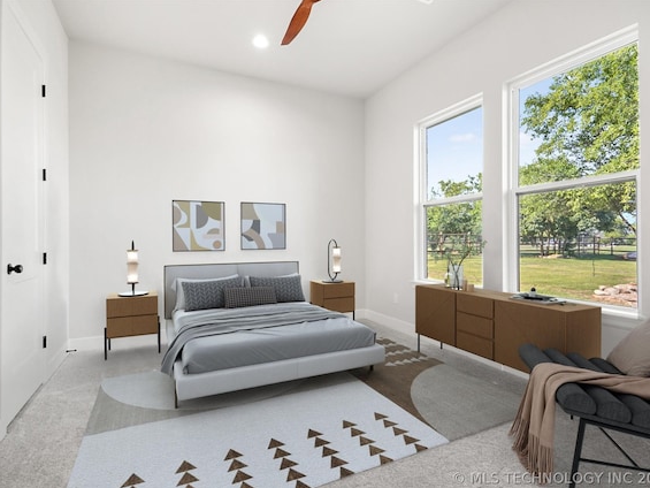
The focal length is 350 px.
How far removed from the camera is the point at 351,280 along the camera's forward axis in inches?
219

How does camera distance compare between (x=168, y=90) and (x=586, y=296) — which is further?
(x=168, y=90)

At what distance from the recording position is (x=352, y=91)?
536cm

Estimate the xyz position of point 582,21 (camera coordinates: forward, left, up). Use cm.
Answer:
(293, -206, 179)

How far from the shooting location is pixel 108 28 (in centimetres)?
366

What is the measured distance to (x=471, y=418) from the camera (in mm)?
2500

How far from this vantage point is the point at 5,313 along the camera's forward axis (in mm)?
2197

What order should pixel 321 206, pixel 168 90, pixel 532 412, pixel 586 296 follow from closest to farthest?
pixel 532 412 < pixel 586 296 < pixel 168 90 < pixel 321 206

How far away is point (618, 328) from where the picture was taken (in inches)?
109

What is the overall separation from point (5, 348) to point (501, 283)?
4087 millimetres

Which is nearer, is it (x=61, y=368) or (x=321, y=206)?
(x=61, y=368)

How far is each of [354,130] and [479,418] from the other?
438 centimetres

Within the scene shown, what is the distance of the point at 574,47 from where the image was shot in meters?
2.99

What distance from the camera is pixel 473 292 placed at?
342 cm

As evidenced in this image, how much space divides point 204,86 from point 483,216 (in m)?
3.76

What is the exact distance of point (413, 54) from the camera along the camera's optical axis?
435 centimetres

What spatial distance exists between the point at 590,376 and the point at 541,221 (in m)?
1.90

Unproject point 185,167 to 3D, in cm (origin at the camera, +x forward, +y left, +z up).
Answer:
(442, 178, 97)

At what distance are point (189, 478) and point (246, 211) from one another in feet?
11.2

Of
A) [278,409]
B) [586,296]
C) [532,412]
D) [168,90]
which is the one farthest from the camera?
[168,90]

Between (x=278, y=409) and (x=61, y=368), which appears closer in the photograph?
(x=278, y=409)

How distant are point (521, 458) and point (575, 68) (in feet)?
10.1

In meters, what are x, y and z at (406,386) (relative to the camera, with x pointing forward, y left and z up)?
(3.02, -0.68, -1.20)
